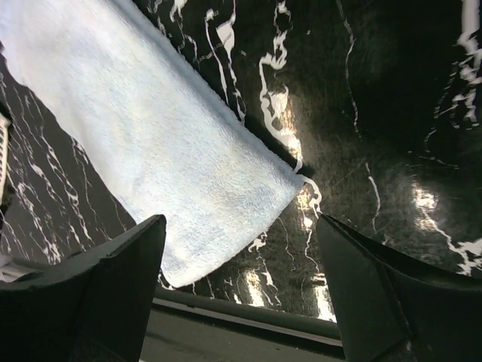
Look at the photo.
lateral gap from the fingertips to the light blue towel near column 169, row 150	left: 0.063 metres
TCP to the light blue towel along tool axis	0.110 metres
